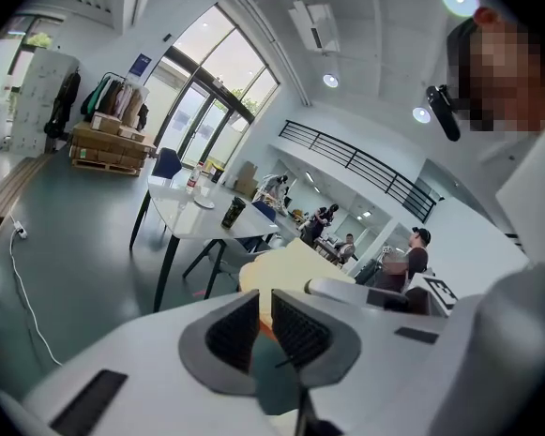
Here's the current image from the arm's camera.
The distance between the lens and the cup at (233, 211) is 2.6 feet.
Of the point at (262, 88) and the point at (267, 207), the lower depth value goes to the point at (267, 207).
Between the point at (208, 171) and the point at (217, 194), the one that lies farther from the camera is the point at (208, 171).
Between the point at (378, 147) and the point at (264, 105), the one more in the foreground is the point at (378, 147).
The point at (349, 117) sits 13.7 feet from the camera.
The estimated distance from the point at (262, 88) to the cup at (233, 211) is 18.1 feet.
